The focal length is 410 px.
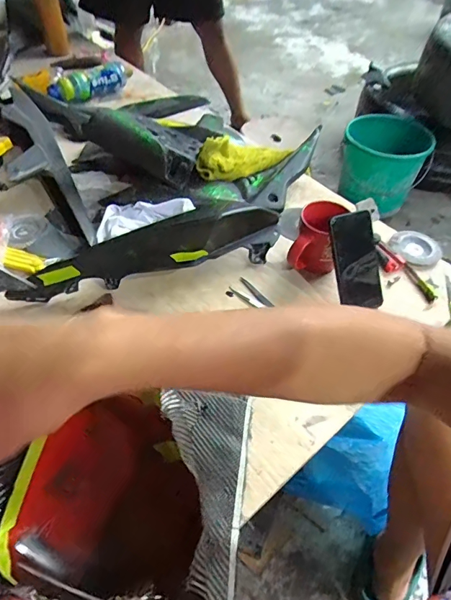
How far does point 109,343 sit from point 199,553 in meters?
0.352

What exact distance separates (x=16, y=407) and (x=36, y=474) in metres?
0.163

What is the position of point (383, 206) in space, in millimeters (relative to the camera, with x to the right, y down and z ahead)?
(540, -321, 1405)

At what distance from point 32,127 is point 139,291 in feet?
1.542

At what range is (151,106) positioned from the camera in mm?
1003

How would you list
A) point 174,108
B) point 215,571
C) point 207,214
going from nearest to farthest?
point 215,571, point 207,214, point 174,108

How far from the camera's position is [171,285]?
0.700 meters

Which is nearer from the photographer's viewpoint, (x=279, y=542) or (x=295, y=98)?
(x=279, y=542)

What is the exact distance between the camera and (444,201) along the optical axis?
1.396 meters

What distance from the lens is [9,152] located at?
888mm

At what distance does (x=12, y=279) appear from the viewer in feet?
2.098

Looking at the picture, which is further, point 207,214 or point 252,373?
point 207,214

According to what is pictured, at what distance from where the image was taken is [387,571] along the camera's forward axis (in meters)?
0.717

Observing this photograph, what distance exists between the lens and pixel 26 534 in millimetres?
326

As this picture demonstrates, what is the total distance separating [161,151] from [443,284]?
0.563 metres

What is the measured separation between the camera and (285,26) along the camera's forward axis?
2.464 metres

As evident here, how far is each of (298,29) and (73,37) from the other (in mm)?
1734

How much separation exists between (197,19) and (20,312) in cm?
127.0

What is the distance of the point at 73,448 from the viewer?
355 millimetres

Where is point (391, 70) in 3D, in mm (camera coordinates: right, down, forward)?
(631, -872, 1564)

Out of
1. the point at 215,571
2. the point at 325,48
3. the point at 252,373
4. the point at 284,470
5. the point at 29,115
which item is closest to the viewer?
the point at 252,373

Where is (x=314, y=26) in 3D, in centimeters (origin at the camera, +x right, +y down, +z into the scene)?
(51.6, -158.9, 238.5)

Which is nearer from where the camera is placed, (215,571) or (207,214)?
(215,571)
